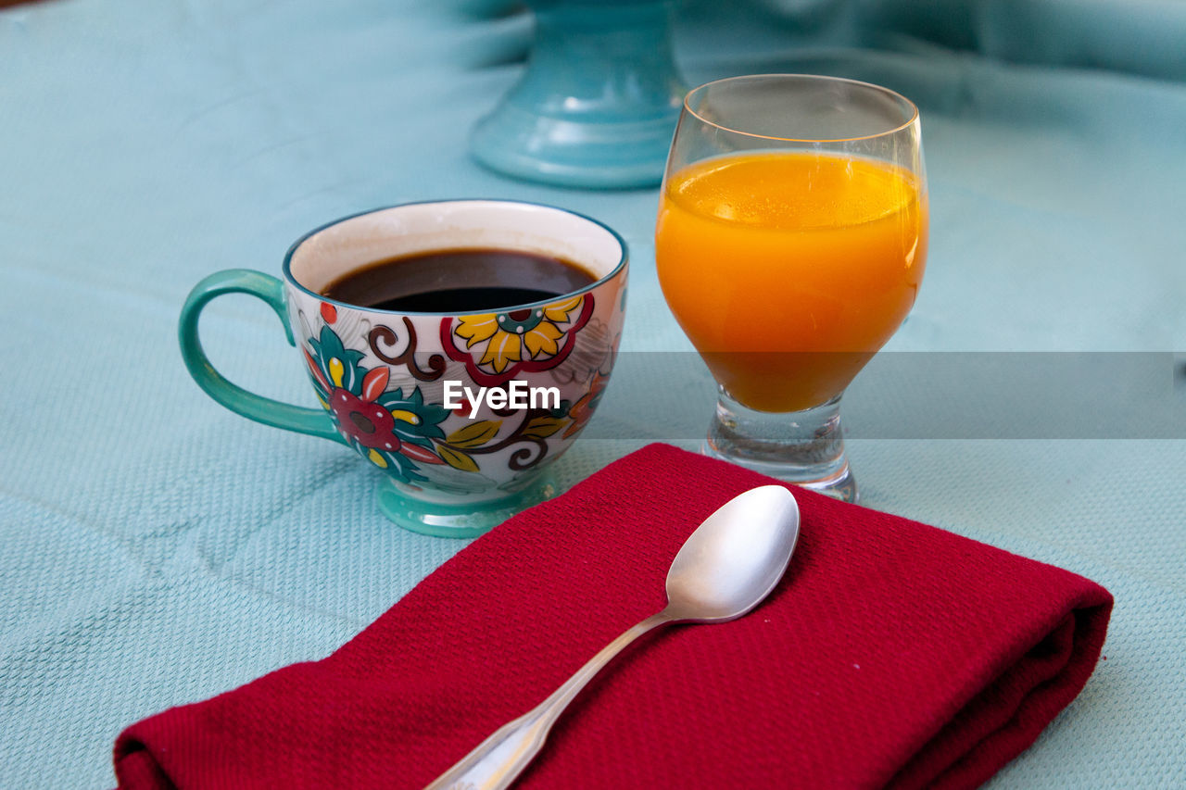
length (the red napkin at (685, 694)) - 264 millimetres
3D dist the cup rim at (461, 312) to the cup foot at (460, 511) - 85 millimetres
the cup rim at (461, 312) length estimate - 109 millimetres
